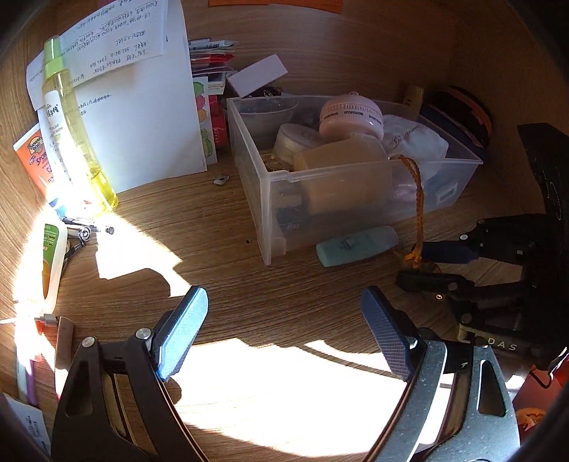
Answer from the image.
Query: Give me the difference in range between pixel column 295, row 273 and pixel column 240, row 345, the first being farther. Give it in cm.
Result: 3.6
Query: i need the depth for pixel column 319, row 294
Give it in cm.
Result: 14.5
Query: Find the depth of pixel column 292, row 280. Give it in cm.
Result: 15.2
